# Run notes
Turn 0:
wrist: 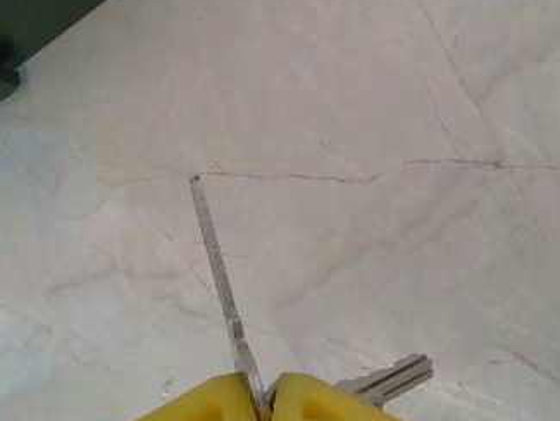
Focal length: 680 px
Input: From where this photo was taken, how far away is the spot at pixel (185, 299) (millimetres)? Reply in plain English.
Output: Depth: 250 mm.
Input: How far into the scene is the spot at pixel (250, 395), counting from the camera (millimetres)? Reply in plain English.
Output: 86 mm or so.
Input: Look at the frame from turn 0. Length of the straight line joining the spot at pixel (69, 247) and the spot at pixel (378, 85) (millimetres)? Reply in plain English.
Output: roughly 176 mm
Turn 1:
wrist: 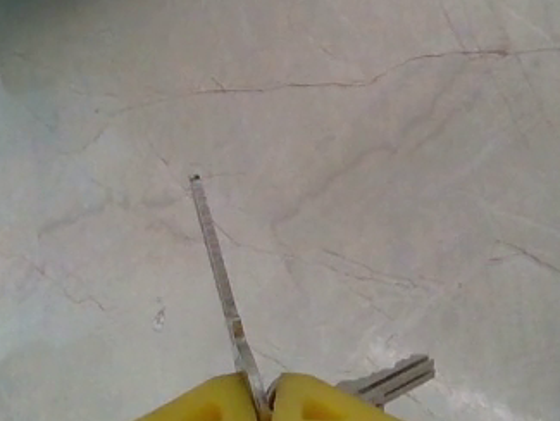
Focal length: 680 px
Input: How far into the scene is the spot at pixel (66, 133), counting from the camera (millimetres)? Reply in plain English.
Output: It's roughly 293 mm from the lens.
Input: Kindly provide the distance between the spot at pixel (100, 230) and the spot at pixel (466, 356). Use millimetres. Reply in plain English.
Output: 163 mm or so.
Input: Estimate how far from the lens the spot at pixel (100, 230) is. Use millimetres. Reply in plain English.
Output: Roughly 279 mm from the viewpoint.
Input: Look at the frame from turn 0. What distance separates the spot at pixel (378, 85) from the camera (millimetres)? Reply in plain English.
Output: The depth is 184 mm.
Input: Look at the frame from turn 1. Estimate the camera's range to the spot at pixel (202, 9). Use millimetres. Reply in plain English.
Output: 226 mm from the camera.
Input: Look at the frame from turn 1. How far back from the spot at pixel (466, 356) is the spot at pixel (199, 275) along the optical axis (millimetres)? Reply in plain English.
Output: Estimated 67 mm.
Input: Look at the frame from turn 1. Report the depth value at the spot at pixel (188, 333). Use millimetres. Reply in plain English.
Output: About 246 mm.
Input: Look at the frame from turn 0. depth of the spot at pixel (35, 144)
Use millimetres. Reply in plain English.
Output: I'd estimate 313 mm.
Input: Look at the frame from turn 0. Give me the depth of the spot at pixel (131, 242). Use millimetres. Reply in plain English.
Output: The spot at pixel (131, 242) sits about 269 mm away.
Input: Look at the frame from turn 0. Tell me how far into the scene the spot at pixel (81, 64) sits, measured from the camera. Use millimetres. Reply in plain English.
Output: The spot at pixel (81, 64) sits about 280 mm away.
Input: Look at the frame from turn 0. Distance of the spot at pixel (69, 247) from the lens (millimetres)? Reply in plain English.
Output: I'd say 302 mm.
